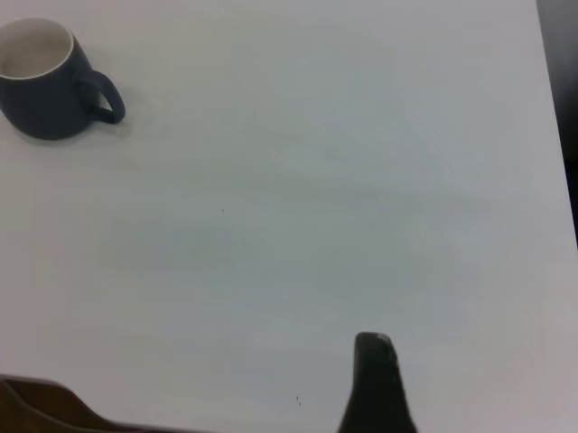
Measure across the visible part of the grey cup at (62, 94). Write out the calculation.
Actual size ≈ 10.7 cm
Endpoints: (62, 25), (62, 138)
Size in pixels = 138 − 25 = 113 px
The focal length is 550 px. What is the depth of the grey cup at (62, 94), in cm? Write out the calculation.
Depth = focal length × actual size ÷ size in pixels = 550 × 10.7 ÷ 113 = 52.1 cm
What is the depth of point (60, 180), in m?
0.533
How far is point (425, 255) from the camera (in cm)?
51.0
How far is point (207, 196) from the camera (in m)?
0.532
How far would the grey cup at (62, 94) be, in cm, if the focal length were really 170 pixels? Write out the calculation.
Depth = focal length × actual size ÷ size in pixels = 170 × 10.7 ÷ 113 = 16.1 cm
